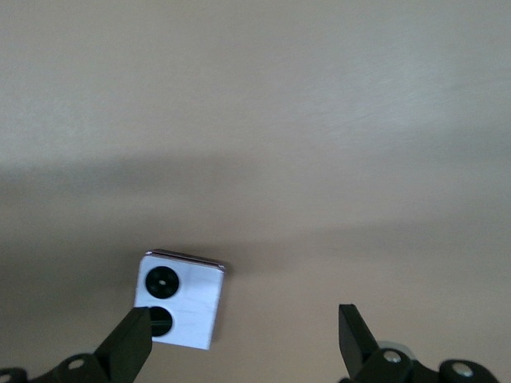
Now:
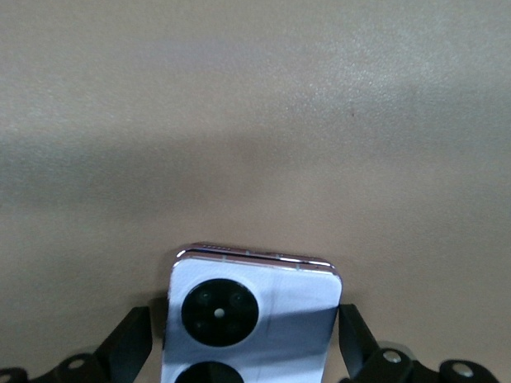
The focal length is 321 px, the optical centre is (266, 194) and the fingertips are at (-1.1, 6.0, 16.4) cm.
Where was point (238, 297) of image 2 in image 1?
[171, 276]
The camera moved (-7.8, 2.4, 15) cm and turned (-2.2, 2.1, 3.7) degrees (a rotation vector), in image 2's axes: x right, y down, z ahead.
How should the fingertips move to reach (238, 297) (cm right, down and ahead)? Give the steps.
Match in image 1: (171, 276)
Lens distortion: small
Without the rotation = (171, 276) rotated by (2.2, -2.1, -3.7) degrees = (164, 270)
Shift in x = 164 − 238 = -74 px
Pixels from centre = 164 − 266 = -102 px
Depth = (focal length × move right − pixels from centre × move ahead) / shift = (321 × (-7.8) − (-102) × 15) / (-74) = (-2503.8 − (-1530)) / (-74) = -973.8 / (-74) = 13.2 cm
Right of the camera = (x − centre x) × depth / focal length = (238 − 266) × 13.2 / 321 = -1.2 cm
Down from the camera = (y − centre y) × depth / focal length = (297 − 194) × 13.2 / 321 = 4.2 cm
Offset = (right, down, depth) − fingertips = (-1.2, 4.2, 13.2) − (-1.1, 6.0, 16.4) = (-0.1, -1.8, -3.2) cm
Between the fingers? no
